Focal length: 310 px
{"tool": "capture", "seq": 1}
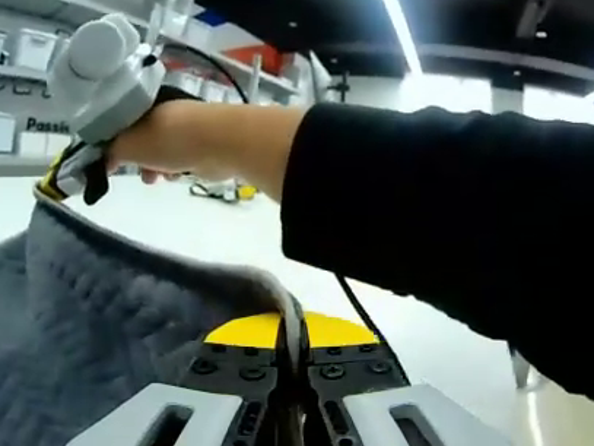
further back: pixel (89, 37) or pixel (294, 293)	pixel (294, 293)
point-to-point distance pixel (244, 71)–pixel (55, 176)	133.8 in
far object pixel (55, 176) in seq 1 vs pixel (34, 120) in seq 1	pixel (34, 120) in seq 1
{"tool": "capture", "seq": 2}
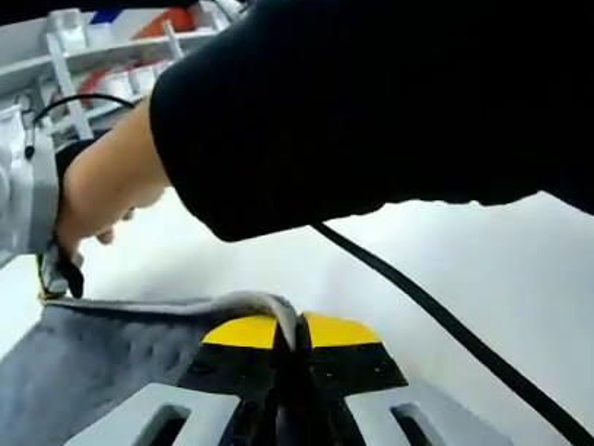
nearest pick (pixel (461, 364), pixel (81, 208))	pixel (461, 364)
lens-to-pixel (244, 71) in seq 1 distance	124.2 in
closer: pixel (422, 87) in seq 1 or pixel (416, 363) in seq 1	pixel (416, 363) in seq 1
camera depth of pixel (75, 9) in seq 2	65.8 in
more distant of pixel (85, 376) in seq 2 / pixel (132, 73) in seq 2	pixel (132, 73) in seq 2
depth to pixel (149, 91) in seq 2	99.7 in
